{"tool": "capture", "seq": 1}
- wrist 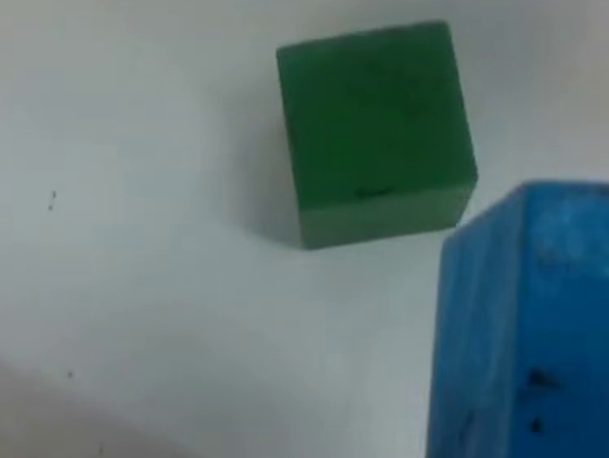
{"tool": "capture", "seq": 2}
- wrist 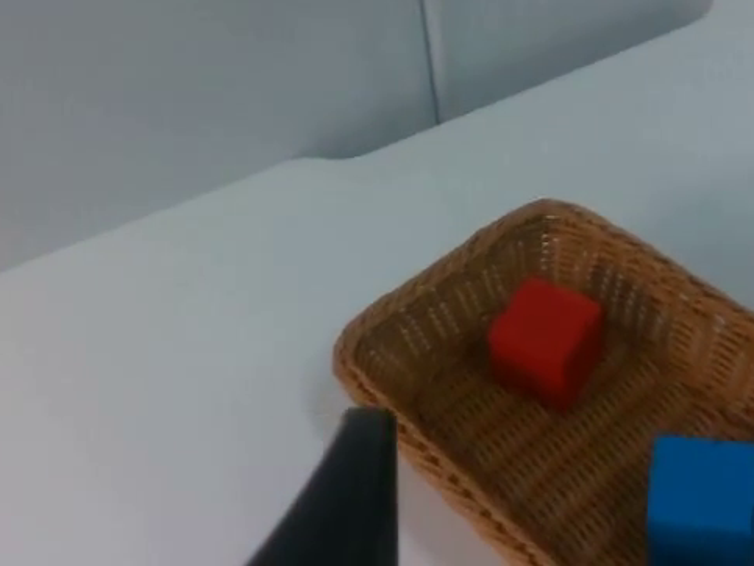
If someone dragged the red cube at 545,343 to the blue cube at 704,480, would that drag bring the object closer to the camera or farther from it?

closer

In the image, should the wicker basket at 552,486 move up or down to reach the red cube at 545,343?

up

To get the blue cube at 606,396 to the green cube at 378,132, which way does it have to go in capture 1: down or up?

up

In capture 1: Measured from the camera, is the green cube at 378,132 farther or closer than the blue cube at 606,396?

farther

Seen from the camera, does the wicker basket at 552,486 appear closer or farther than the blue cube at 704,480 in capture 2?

farther

